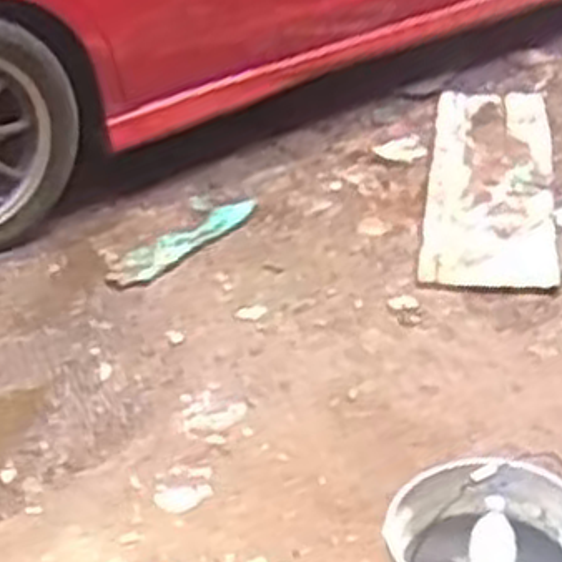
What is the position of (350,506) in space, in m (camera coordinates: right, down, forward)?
(0.111, 0.361, 1.964)

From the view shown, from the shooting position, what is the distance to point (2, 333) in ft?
8.24

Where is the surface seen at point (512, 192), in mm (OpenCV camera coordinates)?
(518, -196, 2834)

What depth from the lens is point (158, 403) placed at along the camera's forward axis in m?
2.28

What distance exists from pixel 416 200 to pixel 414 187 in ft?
0.17

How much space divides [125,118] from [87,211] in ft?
0.82

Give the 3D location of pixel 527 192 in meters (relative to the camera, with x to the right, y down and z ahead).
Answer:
(0.550, -0.196, 2.826)

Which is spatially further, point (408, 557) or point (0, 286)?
point (0, 286)

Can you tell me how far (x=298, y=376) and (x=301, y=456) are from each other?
248 mm

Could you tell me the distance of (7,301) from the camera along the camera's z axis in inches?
102.39

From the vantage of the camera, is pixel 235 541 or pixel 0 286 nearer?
pixel 235 541

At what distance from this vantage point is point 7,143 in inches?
106.93

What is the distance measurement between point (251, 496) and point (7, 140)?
1105 mm

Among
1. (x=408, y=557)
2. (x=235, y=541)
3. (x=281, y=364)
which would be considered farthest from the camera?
(x=281, y=364)

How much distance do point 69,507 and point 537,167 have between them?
4.727ft

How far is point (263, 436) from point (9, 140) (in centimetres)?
98.7

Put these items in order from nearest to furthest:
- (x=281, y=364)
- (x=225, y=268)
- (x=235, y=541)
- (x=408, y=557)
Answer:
1. (x=408, y=557)
2. (x=235, y=541)
3. (x=281, y=364)
4. (x=225, y=268)

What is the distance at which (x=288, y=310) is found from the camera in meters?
2.49

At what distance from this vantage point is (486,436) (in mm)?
2108

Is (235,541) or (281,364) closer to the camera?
(235,541)

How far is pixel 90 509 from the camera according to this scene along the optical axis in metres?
2.04

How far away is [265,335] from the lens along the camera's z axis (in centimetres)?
242.9

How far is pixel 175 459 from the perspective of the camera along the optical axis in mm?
2103
